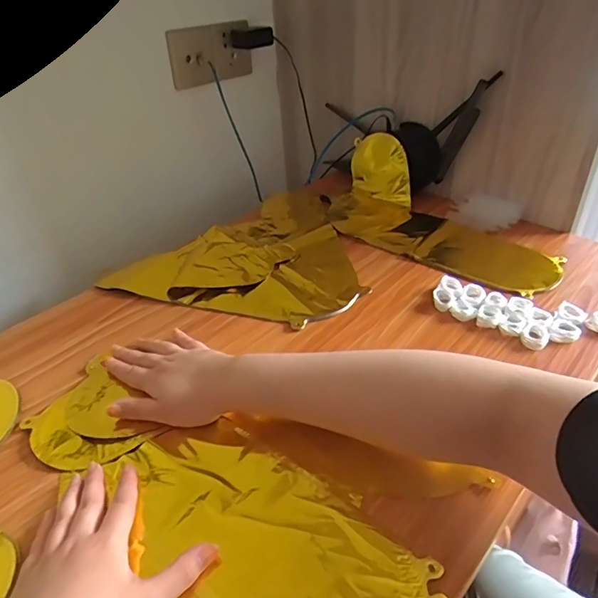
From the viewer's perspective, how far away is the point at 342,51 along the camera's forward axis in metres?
0.81

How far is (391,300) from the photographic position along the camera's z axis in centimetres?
58.0

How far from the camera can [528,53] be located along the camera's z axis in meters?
0.62

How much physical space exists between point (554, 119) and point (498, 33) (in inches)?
5.82

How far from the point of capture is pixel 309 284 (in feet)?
2.05

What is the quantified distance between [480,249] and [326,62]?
0.45 m

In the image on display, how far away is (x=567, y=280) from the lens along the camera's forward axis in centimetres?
62.8

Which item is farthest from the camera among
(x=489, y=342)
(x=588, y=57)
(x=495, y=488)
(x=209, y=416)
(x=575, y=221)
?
(x=575, y=221)

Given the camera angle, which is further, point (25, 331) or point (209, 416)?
point (25, 331)

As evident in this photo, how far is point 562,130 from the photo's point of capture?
2.248ft

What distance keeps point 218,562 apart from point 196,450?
100 mm

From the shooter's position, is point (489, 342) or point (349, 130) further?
point (349, 130)

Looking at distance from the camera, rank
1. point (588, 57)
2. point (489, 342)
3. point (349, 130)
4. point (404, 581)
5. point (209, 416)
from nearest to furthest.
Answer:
1. point (404, 581)
2. point (209, 416)
3. point (489, 342)
4. point (588, 57)
5. point (349, 130)

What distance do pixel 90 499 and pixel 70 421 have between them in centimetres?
10.1

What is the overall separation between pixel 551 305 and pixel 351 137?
465 mm

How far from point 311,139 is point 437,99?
293mm

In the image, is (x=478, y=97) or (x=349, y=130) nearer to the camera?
(x=478, y=97)

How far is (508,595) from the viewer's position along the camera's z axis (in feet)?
1.72

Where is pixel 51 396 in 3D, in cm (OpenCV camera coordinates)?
(-25.6, 10.1, 48.8)

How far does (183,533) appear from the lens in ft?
1.20

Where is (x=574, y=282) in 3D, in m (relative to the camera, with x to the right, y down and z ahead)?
(0.357, -0.022, 0.610)

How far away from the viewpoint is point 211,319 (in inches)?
22.89

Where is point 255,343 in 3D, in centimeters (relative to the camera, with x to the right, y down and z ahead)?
(-5.1, 5.2, 55.4)
